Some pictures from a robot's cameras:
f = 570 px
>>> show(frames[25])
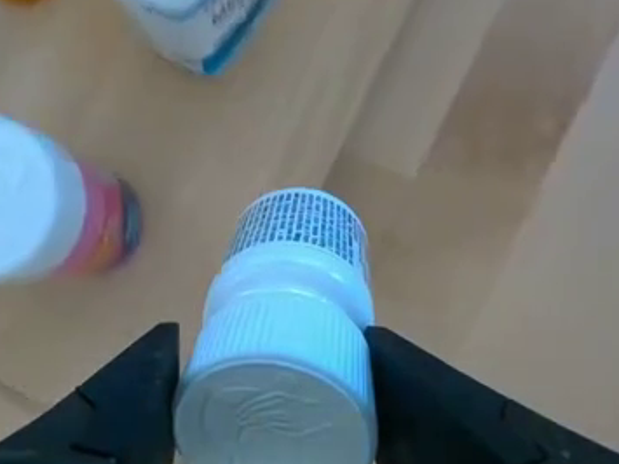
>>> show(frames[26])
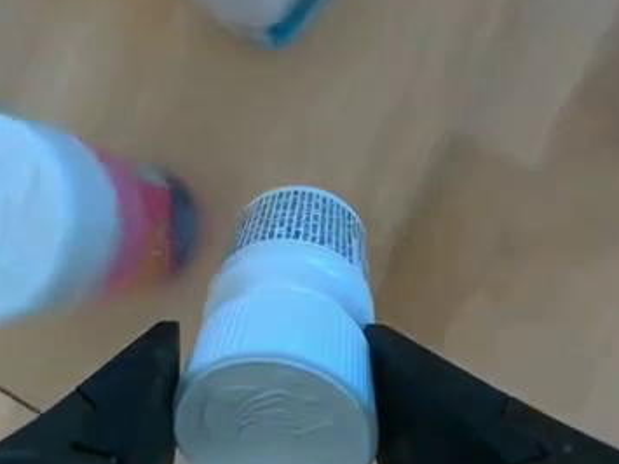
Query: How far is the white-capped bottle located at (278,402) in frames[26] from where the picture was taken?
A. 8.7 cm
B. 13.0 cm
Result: A
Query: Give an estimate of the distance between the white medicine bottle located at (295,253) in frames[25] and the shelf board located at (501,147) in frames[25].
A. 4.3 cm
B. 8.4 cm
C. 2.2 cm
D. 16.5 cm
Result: D
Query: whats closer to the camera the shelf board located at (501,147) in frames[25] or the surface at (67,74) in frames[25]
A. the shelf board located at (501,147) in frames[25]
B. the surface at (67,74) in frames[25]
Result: B
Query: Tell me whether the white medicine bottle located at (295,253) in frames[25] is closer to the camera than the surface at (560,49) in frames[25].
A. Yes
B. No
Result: A
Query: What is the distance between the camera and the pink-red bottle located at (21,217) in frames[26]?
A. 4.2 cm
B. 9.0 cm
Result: B
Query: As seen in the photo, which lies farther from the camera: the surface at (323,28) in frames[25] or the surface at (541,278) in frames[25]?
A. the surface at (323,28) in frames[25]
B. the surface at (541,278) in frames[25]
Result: B
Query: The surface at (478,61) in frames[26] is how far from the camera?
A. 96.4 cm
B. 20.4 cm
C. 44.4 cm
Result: B
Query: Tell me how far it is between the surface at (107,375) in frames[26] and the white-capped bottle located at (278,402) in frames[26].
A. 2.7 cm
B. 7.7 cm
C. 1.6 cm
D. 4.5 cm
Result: A
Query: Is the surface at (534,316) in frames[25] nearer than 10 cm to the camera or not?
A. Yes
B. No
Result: B
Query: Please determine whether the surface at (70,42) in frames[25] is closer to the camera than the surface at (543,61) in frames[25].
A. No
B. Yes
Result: B
